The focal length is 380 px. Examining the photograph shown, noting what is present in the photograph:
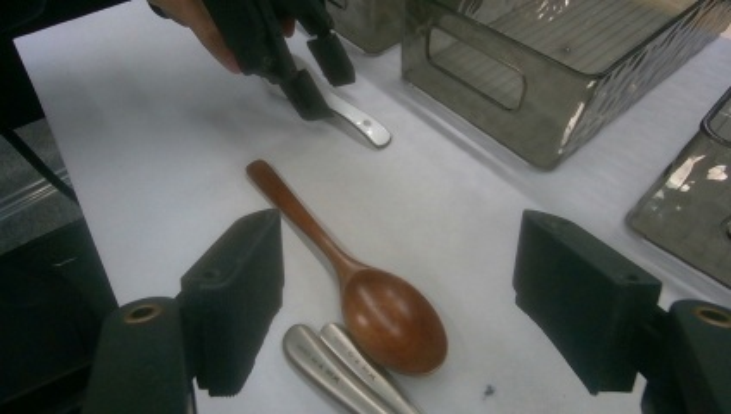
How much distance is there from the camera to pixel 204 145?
0.955ft

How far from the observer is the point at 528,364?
0.18 m

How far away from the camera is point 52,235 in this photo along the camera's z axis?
1.325 feet

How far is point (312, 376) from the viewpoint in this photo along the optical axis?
0.18 m

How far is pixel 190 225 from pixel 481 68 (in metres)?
0.25

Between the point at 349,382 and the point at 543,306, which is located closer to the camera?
the point at 543,306

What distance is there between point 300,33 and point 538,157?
25.9 centimetres

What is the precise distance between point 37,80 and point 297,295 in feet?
1.16

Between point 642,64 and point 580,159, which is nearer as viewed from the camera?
point 642,64

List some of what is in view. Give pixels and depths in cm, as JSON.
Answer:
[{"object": "wooden spoon", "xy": [362, 285], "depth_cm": 19.2}]

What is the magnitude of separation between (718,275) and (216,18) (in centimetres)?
30.9

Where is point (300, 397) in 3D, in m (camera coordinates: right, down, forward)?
(-0.031, 0.094, 0.184)

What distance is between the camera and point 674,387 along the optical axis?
0.06 meters

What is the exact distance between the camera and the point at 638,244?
0.22 m

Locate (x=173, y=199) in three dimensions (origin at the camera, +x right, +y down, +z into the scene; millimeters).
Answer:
(-135, -6, 263)

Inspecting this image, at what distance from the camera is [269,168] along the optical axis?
263 mm

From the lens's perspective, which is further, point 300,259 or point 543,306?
point 300,259

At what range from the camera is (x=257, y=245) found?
0.08 meters
